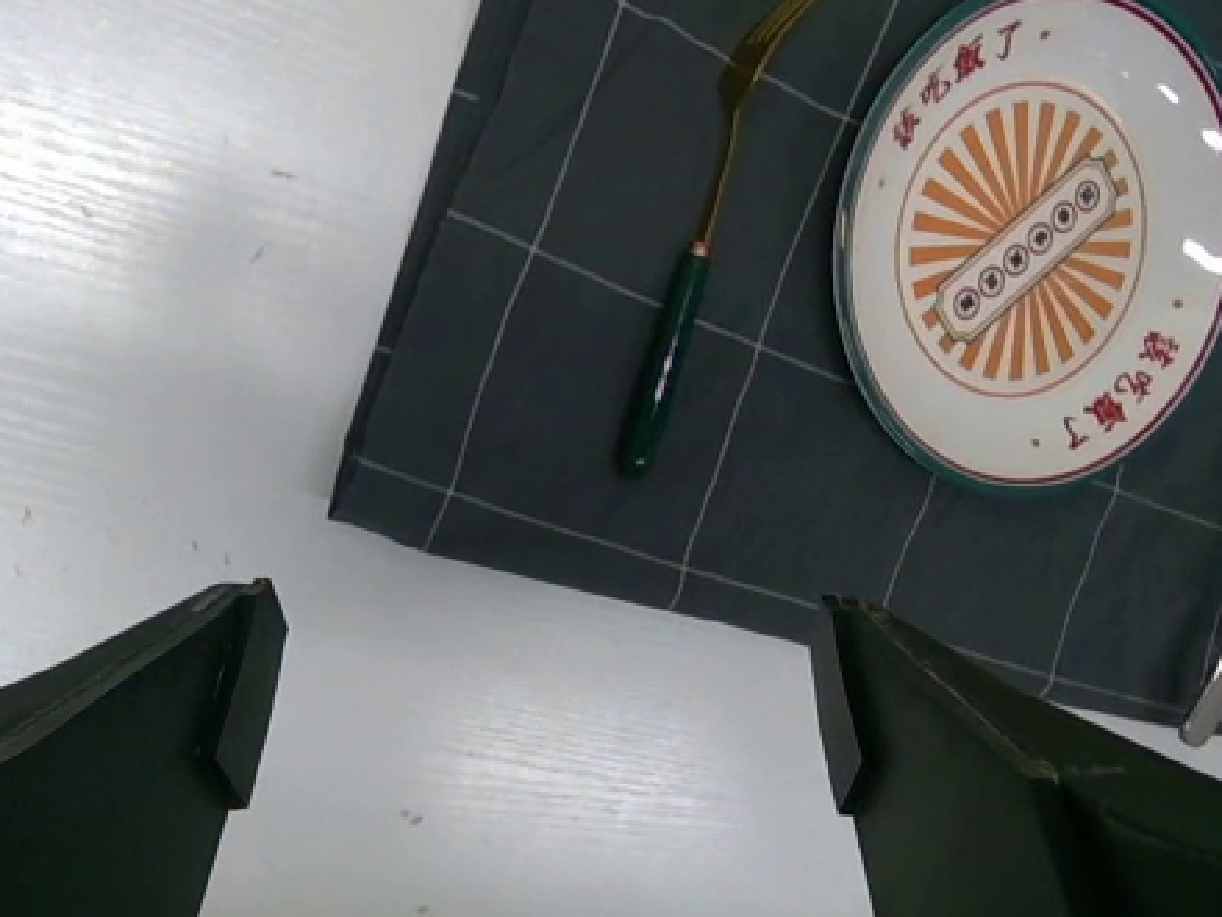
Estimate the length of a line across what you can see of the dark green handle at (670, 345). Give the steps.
True size ~ 8.4 cm
Edge pixels: (628, 473), (702, 251)
Size in pixels = sqrt((702 - 628)**2 + (473 - 251)**2) = 234 px
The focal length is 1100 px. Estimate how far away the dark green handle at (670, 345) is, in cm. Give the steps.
Distance = focal length * true size / size in pixels = 1100 * 8.4 / 234 = 39.5 cm
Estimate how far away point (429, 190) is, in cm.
36.2
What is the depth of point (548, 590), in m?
0.410
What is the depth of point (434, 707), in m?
0.405
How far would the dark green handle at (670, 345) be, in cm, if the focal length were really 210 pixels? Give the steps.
Distance = focal length * true size / size in pixels = 210 * 8.4 / 234 = 7.5 cm
